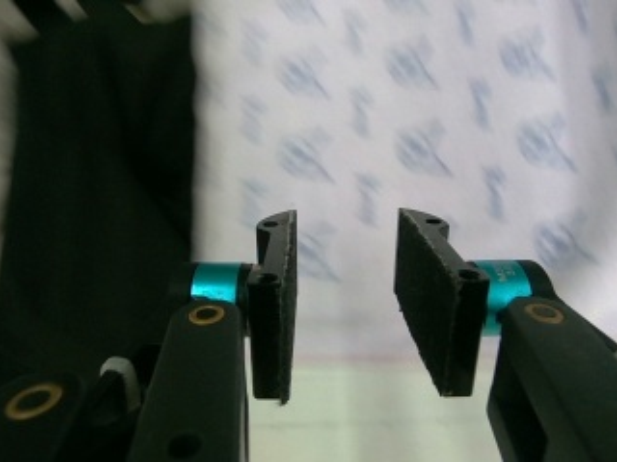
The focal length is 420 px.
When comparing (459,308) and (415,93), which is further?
(415,93)

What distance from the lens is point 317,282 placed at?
0.633 feet

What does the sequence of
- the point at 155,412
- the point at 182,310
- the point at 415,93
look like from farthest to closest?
the point at 415,93
the point at 182,310
the point at 155,412

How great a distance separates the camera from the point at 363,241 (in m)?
0.196

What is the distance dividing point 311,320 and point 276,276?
11.6 centimetres

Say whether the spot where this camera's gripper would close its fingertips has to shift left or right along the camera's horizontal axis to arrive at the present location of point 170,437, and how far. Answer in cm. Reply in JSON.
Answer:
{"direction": "left", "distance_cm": 2.3}

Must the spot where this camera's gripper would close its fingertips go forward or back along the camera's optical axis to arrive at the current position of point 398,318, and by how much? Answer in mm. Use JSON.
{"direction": "forward", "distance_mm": 73}

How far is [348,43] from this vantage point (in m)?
0.226

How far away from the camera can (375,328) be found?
0.185 meters

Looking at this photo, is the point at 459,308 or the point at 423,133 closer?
the point at 459,308

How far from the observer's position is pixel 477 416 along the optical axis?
6.74 inches

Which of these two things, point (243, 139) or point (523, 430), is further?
point (243, 139)

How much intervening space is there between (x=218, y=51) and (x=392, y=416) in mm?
206

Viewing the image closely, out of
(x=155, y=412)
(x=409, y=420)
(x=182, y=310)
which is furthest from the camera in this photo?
(x=409, y=420)

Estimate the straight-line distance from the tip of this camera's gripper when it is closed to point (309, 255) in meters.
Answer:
0.085

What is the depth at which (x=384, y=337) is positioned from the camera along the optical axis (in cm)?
18.3

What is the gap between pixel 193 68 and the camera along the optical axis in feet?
0.812

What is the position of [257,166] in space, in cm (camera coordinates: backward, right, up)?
(-21.2, -2.6, 3.3)

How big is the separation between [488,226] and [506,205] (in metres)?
0.013

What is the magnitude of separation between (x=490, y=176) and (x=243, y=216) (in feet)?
0.389

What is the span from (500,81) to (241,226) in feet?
0.481

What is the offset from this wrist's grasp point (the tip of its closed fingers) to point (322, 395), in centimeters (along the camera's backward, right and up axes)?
(-6.7, -0.2, -6.4)

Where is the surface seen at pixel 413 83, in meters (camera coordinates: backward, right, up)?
(-0.214, 0.054, 0.076)

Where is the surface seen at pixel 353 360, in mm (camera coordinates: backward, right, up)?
(-182, 20, -56)

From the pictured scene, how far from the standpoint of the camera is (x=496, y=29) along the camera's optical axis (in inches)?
8.50

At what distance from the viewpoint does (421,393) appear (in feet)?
0.575

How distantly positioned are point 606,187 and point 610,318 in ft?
0.195
